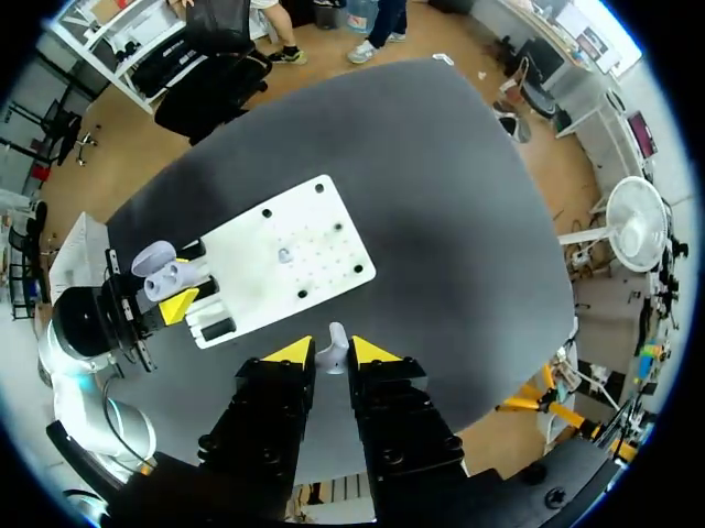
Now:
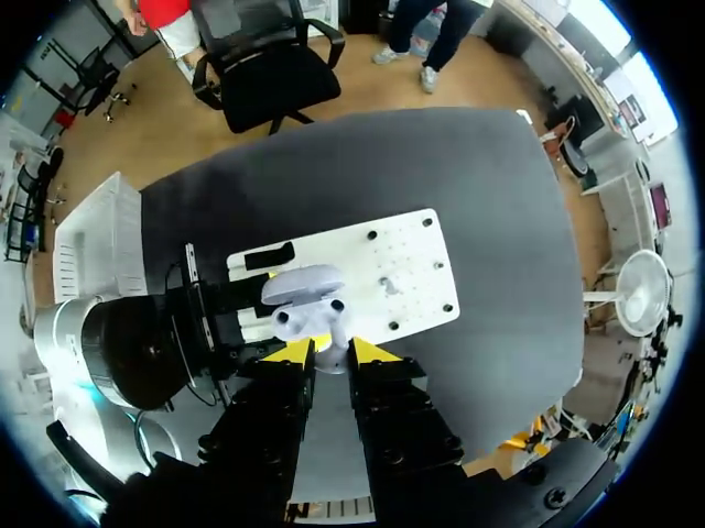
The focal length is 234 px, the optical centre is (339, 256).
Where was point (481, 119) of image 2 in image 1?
[386, 74]
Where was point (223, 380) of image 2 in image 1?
[139, 340]
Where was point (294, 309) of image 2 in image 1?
[154, 277]
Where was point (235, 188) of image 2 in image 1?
[167, 203]
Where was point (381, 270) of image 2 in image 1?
[282, 243]
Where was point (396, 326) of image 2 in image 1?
[304, 294]
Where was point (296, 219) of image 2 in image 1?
[210, 215]
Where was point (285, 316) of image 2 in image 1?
[151, 283]
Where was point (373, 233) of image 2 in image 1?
[267, 211]
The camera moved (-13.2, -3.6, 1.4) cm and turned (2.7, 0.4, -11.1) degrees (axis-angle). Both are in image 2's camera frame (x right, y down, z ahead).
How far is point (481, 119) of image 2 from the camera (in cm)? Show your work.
Same point in image 1: (386, 74)
Lens distortion: too large to triangulate
Estimated depth ≈ 34.0 cm
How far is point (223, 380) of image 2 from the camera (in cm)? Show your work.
Same point in image 1: (139, 340)
Lens distortion: too large to triangulate
Estimated depth ≈ 13.7 cm
